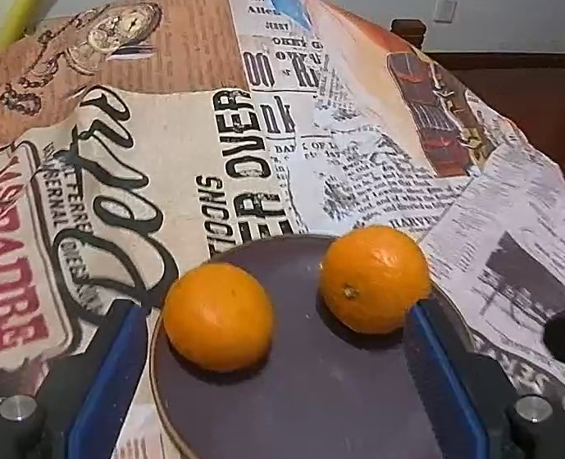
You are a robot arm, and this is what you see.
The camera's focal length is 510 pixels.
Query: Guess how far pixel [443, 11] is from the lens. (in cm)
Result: 170.0 centimetres
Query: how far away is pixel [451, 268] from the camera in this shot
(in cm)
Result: 36.0 centimetres
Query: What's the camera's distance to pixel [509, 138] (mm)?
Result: 566 millimetres
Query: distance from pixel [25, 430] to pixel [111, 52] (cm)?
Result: 53.0 centimetres
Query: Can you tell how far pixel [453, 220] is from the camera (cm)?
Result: 40.5 centimetres
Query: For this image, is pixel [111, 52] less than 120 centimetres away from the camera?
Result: yes
